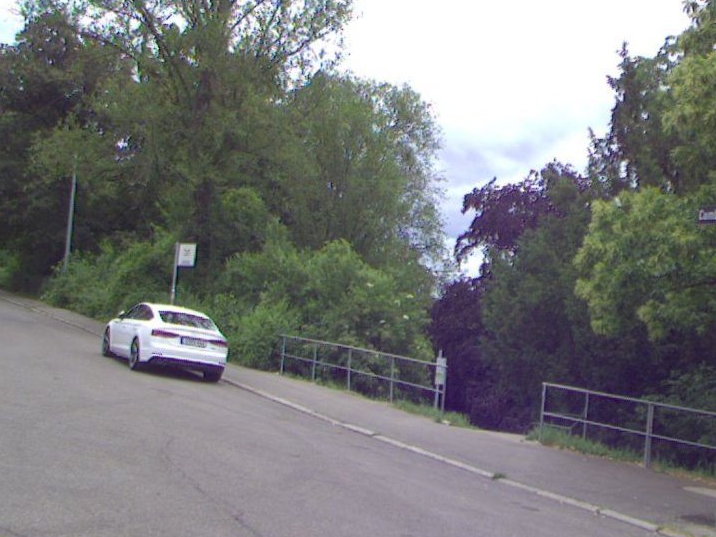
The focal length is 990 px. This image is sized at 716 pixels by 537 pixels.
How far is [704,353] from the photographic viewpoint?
1845 centimetres

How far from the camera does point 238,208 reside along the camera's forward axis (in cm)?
3606

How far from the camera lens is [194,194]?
3631 centimetres

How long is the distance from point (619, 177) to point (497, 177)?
2659 centimetres

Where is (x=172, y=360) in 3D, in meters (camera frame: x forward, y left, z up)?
(19.97, 3.62, -1.78)

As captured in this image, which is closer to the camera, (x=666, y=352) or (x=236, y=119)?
(x=666, y=352)

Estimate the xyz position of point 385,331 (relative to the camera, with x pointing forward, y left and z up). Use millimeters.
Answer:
(24310, -725, -1512)

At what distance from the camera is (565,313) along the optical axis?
2046 cm

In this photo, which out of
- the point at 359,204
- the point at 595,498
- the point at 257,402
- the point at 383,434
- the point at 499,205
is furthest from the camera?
the point at 499,205

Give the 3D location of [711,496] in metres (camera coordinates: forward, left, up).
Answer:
(11.90, -4.45, -2.76)

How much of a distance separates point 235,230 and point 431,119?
24.0m

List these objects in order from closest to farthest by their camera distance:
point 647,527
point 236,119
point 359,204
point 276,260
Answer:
point 647,527, point 276,260, point 236,119, point 359,204

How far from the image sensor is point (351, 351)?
824 inches

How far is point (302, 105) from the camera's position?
115ft

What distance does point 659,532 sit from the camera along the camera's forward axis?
9757 millimetres

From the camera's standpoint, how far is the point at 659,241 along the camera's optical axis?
1264 centimetres

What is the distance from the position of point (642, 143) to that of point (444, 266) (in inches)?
1532

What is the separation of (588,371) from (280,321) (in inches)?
337

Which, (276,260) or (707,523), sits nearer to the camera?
(707,523)

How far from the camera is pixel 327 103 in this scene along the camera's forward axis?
4192 centimetres

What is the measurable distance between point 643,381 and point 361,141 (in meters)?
22.7

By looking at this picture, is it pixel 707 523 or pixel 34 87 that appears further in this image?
pixel 34 87

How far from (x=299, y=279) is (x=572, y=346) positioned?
9.14 meters
